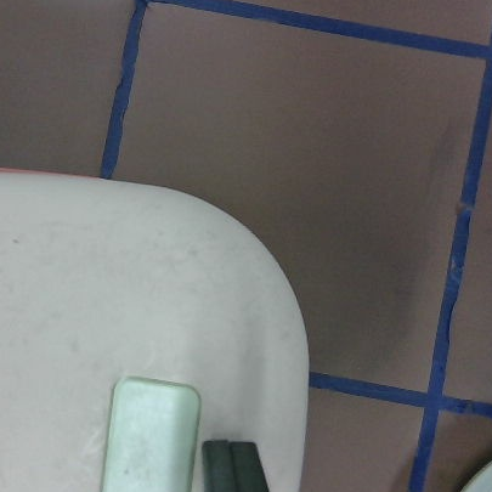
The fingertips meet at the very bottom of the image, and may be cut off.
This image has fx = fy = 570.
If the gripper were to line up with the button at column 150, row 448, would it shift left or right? left
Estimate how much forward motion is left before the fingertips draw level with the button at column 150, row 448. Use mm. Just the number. 32
